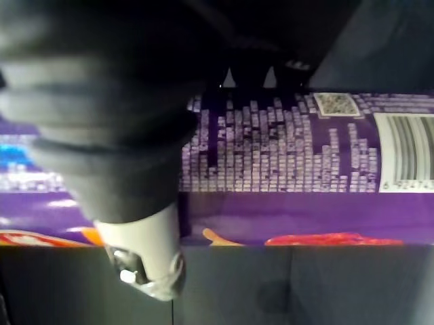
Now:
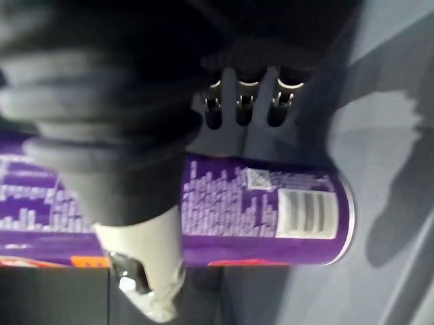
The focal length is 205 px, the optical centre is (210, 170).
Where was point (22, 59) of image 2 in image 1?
on the gripper
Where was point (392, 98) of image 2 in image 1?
out of view
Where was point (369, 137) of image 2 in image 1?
out of view
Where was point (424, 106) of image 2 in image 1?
out of view
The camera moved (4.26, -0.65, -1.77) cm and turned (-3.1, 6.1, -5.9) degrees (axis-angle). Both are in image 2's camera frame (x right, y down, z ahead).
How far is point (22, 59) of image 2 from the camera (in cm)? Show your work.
Same point in image 1: it moves with the camera, so can't triangulate
Depth ~ 4.0 cm
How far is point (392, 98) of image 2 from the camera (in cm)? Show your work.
Same point in image 1: out of view, so can't triangulate
Depth ~ 12.5 cm
